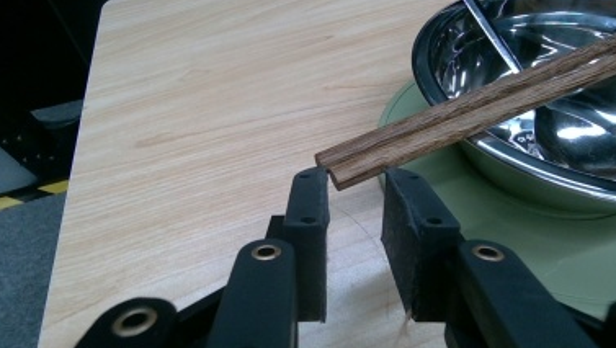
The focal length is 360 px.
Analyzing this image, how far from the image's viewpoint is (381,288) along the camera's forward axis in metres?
0.138

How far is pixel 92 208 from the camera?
18.5 centimetres

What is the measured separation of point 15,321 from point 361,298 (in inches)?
41.84

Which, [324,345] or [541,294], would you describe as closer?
[541,294]

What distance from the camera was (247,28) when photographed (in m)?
0.284

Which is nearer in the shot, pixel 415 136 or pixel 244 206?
pixel 415 136

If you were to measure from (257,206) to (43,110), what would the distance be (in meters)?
1.462

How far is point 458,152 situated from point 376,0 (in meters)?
0.177

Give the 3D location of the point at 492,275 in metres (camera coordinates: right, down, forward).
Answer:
(0.033, 0.018, 0.062)

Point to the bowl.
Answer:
(562, 105)

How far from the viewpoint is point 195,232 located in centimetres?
16.7

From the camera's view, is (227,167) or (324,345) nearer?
(324,345)

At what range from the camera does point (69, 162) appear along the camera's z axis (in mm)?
1156

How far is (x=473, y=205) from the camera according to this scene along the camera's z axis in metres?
0.150

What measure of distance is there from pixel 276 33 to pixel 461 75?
156mm

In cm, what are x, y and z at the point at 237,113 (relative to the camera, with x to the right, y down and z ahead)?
(-4.3, -3.7, 21.8)

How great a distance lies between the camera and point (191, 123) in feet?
0.714

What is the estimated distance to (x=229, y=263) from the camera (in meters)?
0.154
